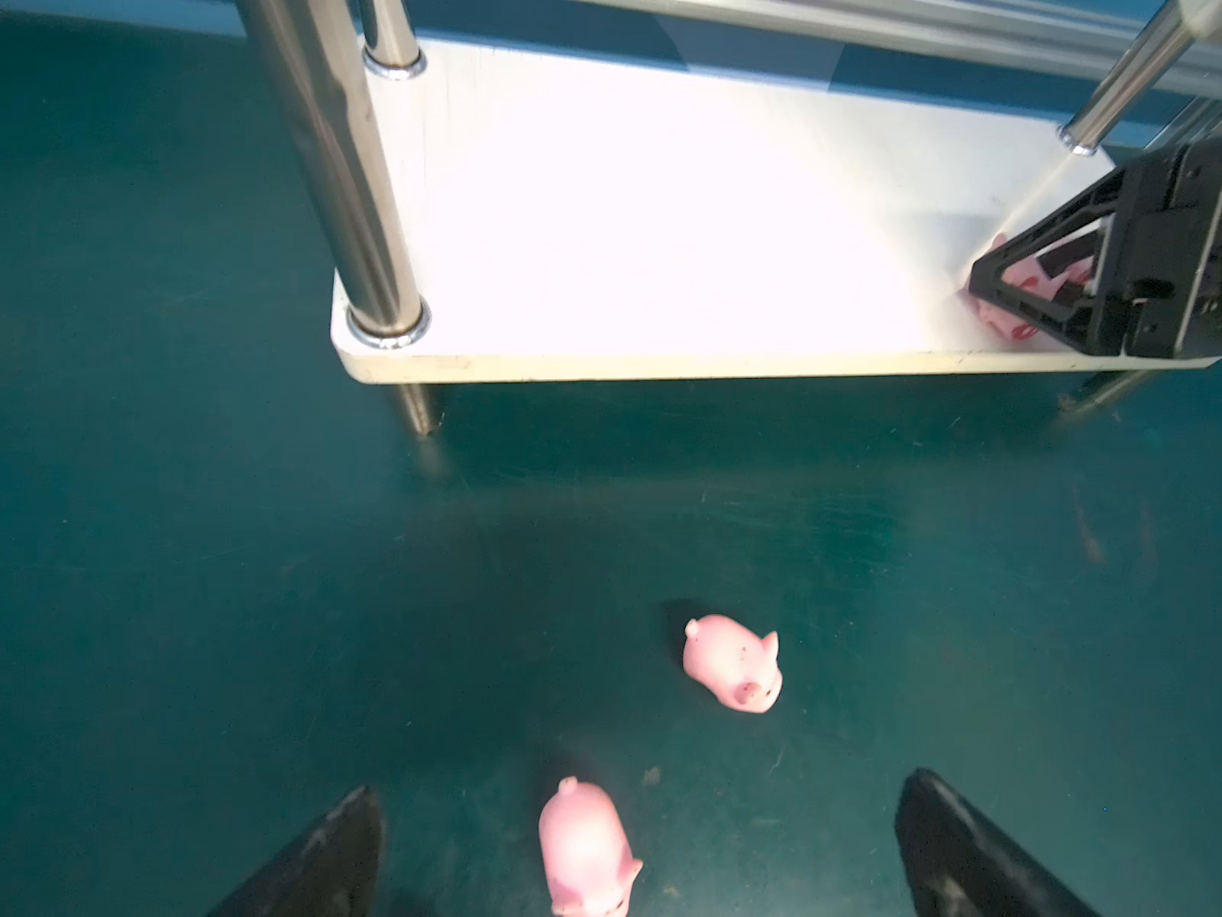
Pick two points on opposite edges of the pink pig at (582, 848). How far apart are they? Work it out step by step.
Actual span ≈ 3.0 cm
Edges: (543, 855), (627, 841)
Apparent span = sqrt((627 - 543)^2 + (855 - 841)^2) = 85 px
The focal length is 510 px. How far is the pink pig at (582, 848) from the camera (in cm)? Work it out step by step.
Distance from the camera = focal length * actual span / apparent span = 510 * 3.0 / 85 = 18.0 cm
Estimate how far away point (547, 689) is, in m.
0.22
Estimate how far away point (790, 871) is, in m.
0.21
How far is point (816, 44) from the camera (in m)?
0.38
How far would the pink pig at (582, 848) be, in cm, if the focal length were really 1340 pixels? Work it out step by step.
Distance from the camera = focal length * actual span / apparent span = 1340 * 3.0 / 85 = 47.3 cm
